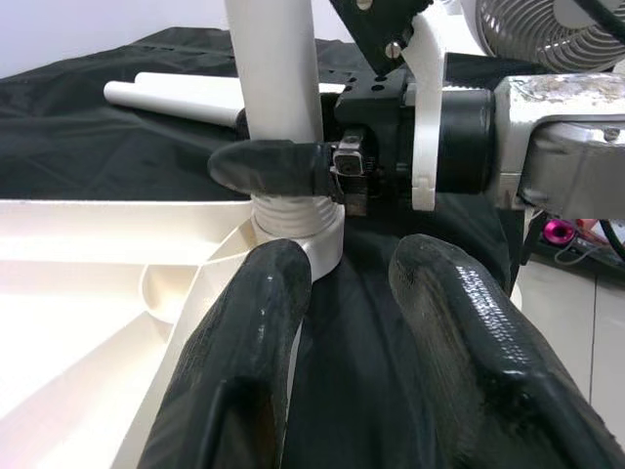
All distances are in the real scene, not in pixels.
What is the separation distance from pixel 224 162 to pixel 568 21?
45.4cm

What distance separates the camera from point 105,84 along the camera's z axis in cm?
44.9

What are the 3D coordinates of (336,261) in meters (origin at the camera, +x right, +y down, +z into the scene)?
(0.014, 0.018, 0.240)

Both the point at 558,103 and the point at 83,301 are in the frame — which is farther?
the point at 83,301

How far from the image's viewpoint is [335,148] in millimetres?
170

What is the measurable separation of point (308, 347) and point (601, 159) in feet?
0.49

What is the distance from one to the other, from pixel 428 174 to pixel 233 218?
11.8 centimetres

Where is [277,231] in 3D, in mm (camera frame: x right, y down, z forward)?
(-19, -1, 213)

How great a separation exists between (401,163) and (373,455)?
0.12 meters

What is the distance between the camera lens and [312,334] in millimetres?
210

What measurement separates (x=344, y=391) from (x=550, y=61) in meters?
0.48

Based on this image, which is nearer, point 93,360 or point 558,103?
point 558,103

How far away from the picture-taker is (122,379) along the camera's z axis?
18.3cm

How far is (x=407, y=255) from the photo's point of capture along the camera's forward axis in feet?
0.29

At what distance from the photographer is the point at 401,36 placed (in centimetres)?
13.8

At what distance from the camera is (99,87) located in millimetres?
443

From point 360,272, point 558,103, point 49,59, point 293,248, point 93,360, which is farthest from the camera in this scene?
point 49,59

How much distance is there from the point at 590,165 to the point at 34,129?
426 mm

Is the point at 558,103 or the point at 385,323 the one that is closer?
the point at 558,103

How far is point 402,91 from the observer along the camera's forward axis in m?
0.17

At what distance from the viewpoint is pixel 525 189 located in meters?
0.16

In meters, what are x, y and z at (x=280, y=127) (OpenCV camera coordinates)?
(-0.015, -0.051, 0.193)

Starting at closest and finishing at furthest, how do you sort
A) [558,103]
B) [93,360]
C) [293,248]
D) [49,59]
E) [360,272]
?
[293,248] < [558,103] < [93,360] < [360,272] < [49,59]
